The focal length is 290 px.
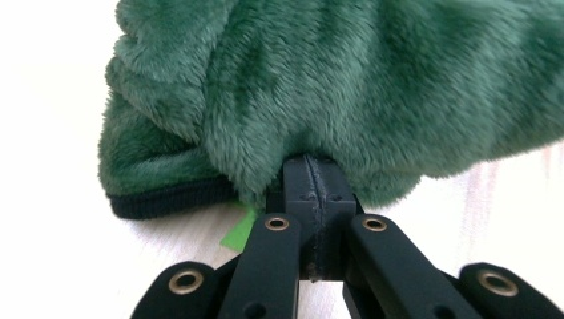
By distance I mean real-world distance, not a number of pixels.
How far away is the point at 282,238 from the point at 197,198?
0.174ft

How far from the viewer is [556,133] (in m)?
0.087

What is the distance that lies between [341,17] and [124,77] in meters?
0.067

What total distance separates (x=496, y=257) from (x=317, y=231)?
98mm

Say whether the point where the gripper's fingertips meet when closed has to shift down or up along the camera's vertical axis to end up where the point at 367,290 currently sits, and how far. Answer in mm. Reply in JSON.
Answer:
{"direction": "down", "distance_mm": 24}

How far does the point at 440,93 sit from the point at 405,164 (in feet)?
0.083

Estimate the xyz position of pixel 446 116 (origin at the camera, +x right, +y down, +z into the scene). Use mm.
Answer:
(51, -13, 89)

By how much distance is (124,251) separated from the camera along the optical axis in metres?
0.104

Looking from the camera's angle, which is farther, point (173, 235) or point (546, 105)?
point (173, 235)

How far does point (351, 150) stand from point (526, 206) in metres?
0.110

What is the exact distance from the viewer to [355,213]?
0.077 m

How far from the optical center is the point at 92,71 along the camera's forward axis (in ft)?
0.428

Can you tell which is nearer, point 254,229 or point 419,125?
point 254,229

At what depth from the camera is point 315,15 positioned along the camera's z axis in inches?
3.45

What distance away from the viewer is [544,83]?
0.271 feet

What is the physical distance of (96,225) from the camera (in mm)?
106

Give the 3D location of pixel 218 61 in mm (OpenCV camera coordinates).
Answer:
(-19, -31, 91)

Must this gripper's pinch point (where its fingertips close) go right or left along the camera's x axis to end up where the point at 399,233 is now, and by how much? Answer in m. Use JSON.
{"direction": "right", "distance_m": 0.017}

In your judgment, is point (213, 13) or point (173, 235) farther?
point (173, 235)

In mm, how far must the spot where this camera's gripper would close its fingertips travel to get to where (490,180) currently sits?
93

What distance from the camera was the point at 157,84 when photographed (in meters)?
0.088

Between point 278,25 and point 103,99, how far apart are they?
3.44 inches

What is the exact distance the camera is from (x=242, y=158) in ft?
0.308

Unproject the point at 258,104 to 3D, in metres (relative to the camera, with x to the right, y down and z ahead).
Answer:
(-0.007, -0.017, 0.092)

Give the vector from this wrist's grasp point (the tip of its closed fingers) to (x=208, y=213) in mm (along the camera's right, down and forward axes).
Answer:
(-39, 15, 1)
